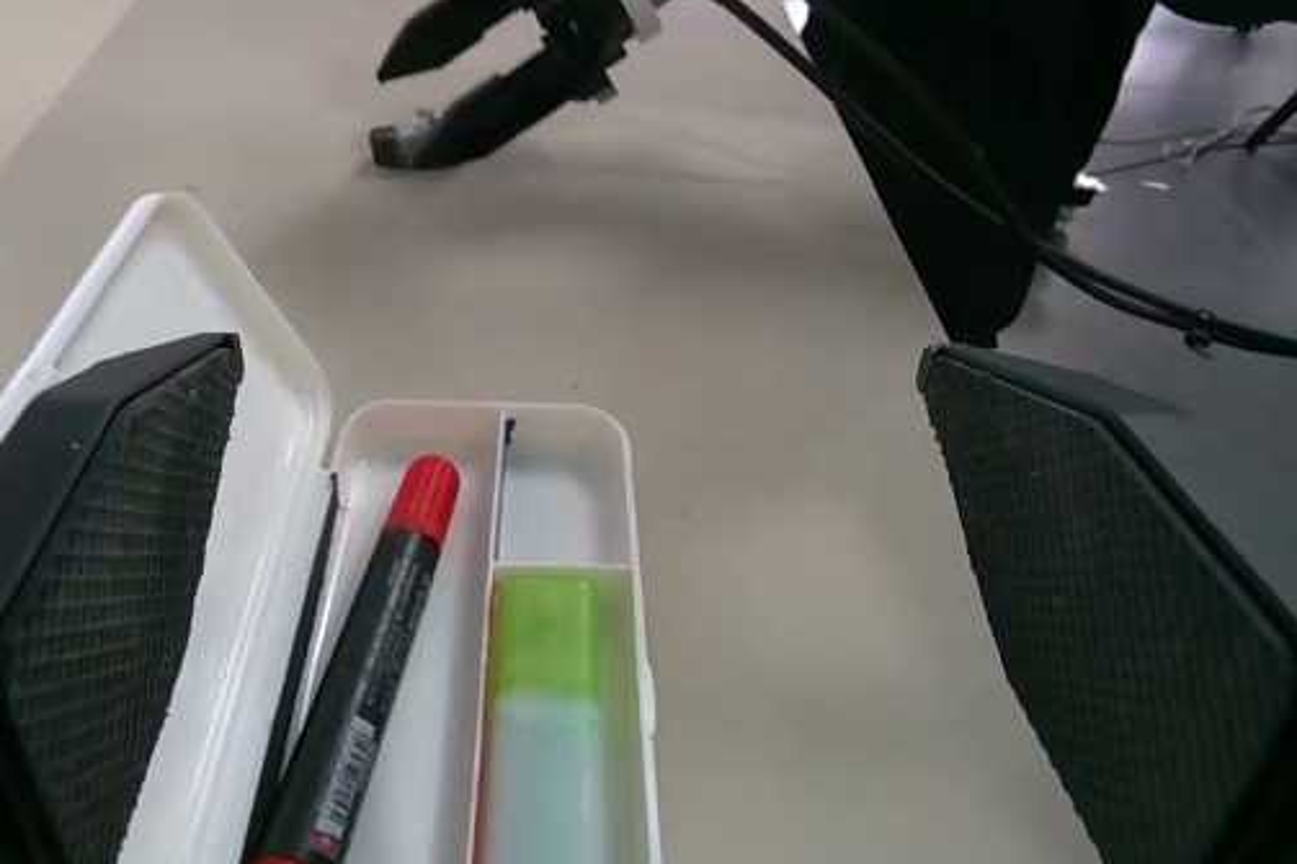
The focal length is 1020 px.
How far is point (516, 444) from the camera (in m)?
0.31
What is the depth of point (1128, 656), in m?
0.07
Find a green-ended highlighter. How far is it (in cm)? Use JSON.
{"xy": [542, 746], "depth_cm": 22.8}
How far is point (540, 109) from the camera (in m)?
0.43
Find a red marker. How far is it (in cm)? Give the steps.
Pixel: (357, 682)
Edges: (324, 676), (392, 700)
Apparent size = √((392 - 324)² + (700 - 676)²) = 72 px
Physical size ≈ 1.7 cm
Depth = focal length × physical size / apparent size = 1020 × 1.7 / 72 = 24.1 cm
